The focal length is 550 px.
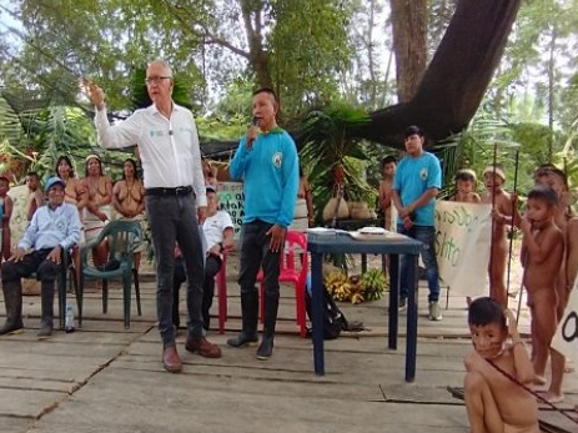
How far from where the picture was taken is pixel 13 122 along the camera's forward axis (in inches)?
259

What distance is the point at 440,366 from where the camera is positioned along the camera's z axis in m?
3.32

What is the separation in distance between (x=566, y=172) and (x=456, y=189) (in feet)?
5.54

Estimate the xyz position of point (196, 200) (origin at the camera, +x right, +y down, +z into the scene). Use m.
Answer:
(-0.57, -0.10, 3.37)

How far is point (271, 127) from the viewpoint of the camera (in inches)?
133

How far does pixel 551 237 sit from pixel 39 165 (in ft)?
17.5

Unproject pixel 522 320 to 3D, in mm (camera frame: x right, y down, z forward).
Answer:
(1847, 827, 4714)

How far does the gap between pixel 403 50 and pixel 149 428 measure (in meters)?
6.12

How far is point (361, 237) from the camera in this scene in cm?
311

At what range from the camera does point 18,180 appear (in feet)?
20.9

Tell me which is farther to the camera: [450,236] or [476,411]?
[450,236]

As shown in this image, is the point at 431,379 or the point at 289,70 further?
the point at 289,70

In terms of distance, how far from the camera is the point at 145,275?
20.6 ft

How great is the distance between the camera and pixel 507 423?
2116mm

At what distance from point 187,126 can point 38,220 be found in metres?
1.65

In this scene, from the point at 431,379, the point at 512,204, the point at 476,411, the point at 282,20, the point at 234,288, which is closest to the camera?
the point at 476,411

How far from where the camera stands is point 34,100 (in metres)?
5.92

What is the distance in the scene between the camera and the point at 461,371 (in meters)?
3.25

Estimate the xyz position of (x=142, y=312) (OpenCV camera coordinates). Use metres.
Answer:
(-1.22, 0.80, 4.52)

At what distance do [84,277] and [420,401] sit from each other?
2.66m

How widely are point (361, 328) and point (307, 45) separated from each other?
4418 millimetres

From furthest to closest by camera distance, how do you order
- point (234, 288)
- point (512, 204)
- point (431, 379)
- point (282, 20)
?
point (282, 20) > point (234, 288) > point (512, 204) > point (431, 379)
